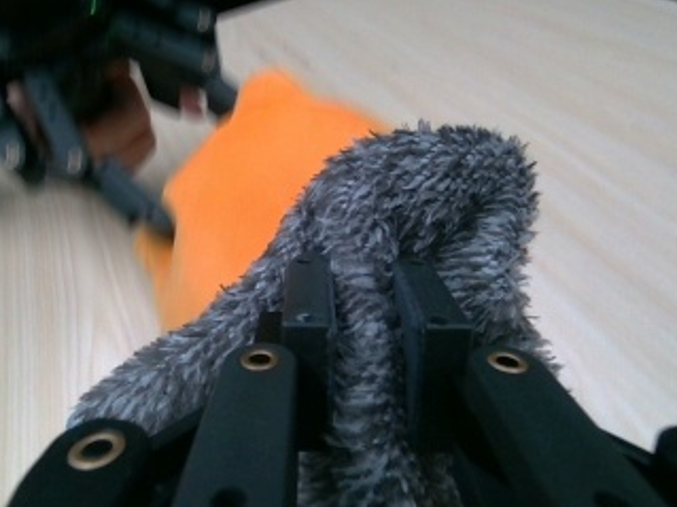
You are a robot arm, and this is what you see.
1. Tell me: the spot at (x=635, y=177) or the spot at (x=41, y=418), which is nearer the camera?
spot at (x=41, y=418)
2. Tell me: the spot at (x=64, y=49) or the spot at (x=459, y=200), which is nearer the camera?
spot at (x=459, y=200)
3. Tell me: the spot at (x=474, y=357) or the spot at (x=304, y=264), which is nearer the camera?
spot at (x=474, y=357)
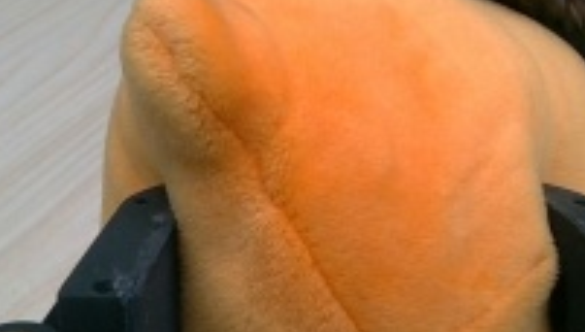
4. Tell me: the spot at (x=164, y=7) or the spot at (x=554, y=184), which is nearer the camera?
spot at (x=164, y=7)
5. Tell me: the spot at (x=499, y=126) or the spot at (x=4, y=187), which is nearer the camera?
spot at (x=499, y=126)
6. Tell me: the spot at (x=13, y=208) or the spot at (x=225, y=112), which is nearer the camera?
spot at (x=225, y=112)
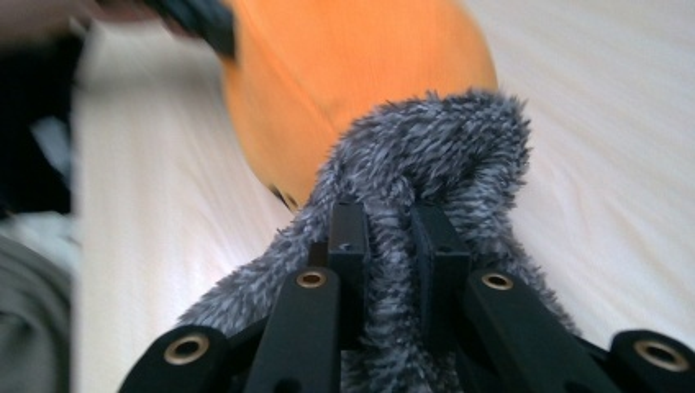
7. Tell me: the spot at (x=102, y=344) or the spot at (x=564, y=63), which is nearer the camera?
spot at (x=102, y=344)
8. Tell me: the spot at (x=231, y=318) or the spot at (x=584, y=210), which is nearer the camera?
spot at (x=231, y=318)
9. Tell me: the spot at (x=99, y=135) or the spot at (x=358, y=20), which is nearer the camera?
spot at (x=358, y=20)
